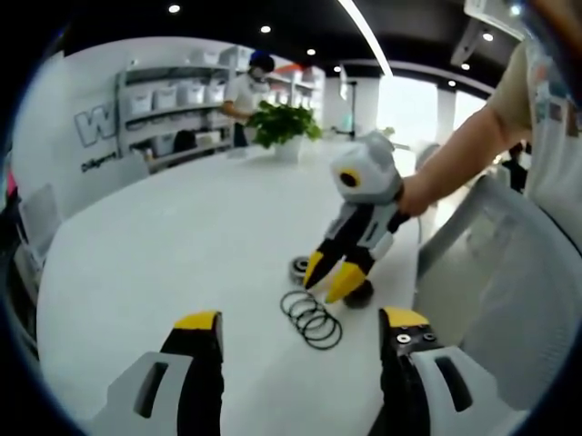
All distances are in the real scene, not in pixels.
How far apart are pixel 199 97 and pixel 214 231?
2.191m

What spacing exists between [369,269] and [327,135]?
206.0cm

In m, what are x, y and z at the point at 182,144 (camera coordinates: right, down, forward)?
(-1.307, -0.898, 1.792)

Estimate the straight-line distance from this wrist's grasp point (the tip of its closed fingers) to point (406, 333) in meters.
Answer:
0.066

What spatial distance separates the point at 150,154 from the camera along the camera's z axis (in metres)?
1.525

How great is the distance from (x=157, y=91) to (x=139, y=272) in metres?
2.066

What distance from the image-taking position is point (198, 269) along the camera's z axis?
27.1 cm

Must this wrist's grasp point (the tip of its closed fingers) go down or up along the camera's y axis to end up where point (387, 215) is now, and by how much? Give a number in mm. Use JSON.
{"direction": "up", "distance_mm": 67}

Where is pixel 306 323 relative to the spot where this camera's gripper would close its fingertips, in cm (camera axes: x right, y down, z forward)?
(0.7, 5.6, 8.4)

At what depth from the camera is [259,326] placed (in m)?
0.196

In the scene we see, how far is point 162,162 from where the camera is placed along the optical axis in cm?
163.8

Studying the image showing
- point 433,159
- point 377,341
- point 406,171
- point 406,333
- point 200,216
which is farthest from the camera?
point 406,171

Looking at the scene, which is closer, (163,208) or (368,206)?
(368,206)

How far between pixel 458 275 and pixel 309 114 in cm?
165.8

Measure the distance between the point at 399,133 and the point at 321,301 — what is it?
5077 millimetres

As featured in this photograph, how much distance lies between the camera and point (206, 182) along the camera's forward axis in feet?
2.120

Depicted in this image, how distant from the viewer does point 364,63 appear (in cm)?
324.2

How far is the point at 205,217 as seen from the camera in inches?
16.40

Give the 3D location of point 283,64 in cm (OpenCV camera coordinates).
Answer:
(-28.0, -320.7, 292.9)

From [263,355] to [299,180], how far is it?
54.5 centimetres

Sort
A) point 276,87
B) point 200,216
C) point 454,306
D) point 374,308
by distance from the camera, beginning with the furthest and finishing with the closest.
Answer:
point 276,87
point 454,306
point 200,216
point 374,308

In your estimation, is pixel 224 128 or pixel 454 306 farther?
pixel 224 128

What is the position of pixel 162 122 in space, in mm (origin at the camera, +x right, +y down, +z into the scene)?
(-1688, -1273, 1738)

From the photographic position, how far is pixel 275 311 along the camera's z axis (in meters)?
0.216

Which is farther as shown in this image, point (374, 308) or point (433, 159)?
point (433, 159)

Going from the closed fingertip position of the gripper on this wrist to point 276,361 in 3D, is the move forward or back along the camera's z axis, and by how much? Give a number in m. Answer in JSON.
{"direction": "forward", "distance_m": 0.043}

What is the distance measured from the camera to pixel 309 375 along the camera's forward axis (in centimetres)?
14.6
